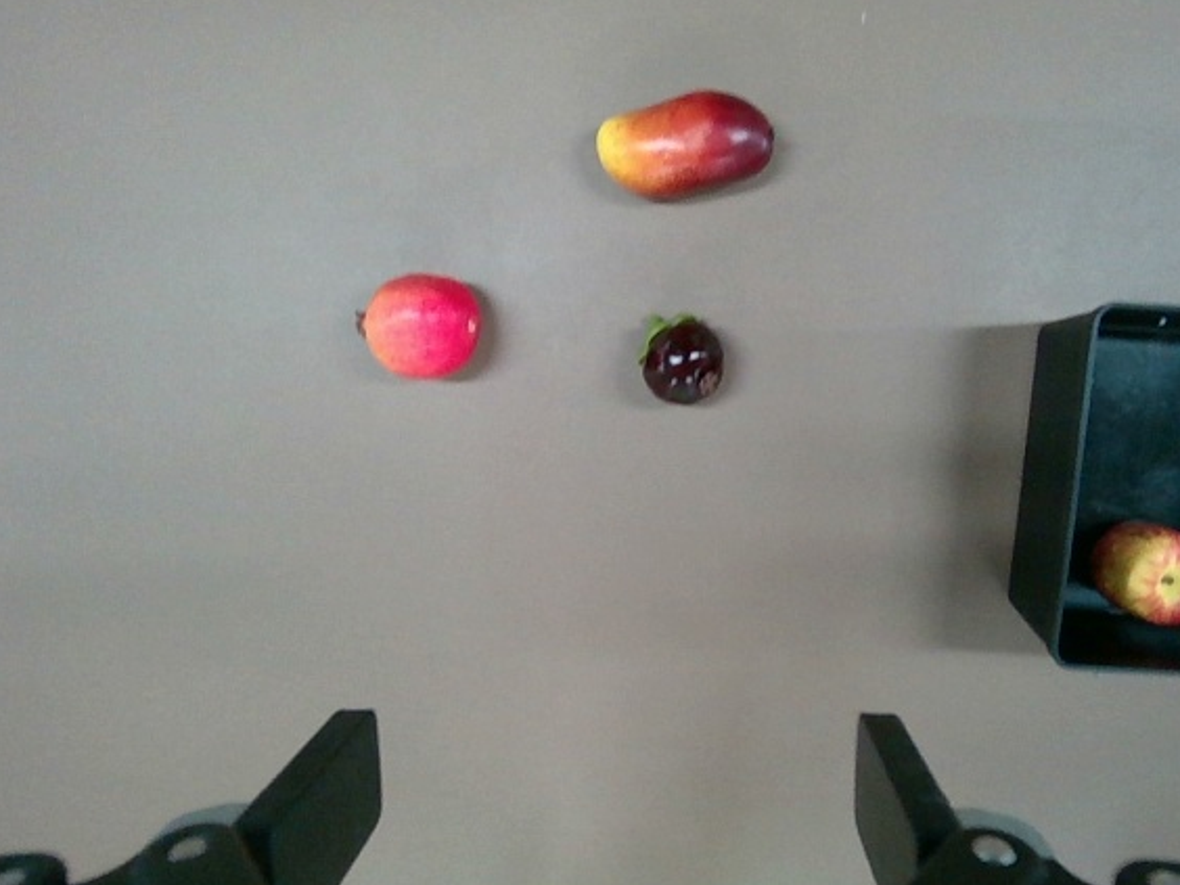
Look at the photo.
If I'm looking through this camera, how far away is the box at 1155,423?
Answer:
0.612 meters
How wide must the gripper open to fit around the small dark fruit at 683,354?
Answer:
0.058 meters
How much jaw opening does the pinkish-red round fruit at 421,319 require?
Answer:
0.083 meters
Give me the range from the camera to the pinkish-red round fruit at 421,319.
Answer:
0.550 meters
